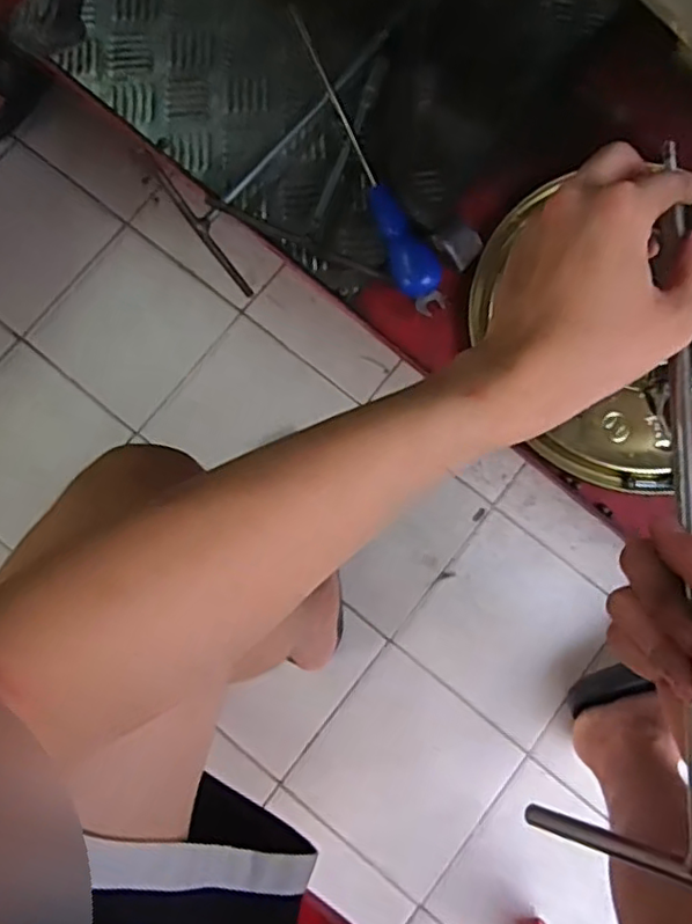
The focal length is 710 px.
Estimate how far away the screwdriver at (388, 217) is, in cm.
57.5
